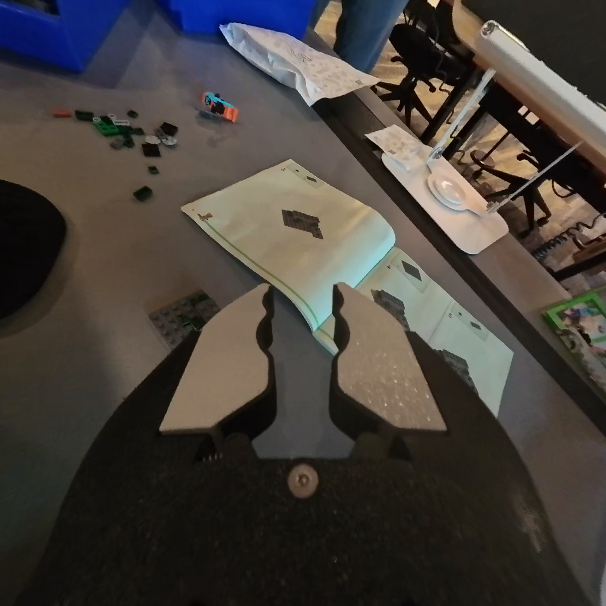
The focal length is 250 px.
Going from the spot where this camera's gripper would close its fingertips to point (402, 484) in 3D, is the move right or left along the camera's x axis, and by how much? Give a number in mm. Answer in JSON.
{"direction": "right", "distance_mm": 19}

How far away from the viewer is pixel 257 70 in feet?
1.422

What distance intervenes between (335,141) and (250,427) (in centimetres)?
45.4

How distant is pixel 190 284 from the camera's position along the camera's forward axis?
0.764ft

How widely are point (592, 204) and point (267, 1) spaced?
1.520 meters

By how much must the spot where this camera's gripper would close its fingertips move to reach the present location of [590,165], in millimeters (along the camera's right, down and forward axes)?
(1294, -610, 1002)

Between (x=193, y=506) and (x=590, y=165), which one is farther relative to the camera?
(x=590, y=165)

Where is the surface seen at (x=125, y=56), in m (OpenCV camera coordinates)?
(-0.242, -0.338, 0.348)

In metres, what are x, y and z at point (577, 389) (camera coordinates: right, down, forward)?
(0.350, 0.111, 0.324)

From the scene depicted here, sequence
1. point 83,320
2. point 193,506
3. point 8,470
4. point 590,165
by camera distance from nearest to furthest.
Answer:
point 193,506 < point 8,470 < point 83,320 < point 590,165

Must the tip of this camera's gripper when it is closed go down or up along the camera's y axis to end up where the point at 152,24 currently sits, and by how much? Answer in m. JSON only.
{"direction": "up", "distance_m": 0.429}

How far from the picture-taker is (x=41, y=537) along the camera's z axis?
5.59 inches

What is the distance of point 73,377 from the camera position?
17.8cm

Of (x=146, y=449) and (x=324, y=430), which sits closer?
(x=146, y=449)

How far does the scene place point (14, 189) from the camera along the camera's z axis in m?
0.205

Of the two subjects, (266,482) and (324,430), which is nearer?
(266,482)

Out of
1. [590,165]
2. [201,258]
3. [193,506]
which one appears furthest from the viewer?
[590,165]

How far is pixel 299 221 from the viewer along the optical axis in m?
0.292

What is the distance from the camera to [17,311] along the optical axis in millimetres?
185

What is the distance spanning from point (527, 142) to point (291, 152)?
1566 mm

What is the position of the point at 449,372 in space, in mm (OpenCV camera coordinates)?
(45, 21, 78)

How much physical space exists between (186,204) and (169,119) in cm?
14.1

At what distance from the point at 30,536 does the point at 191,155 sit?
0.347 meters

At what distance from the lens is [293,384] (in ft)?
0.723

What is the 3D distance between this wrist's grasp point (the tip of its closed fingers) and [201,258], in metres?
0.147

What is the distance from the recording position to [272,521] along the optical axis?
0.146ft

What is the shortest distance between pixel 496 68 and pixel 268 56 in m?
0.319
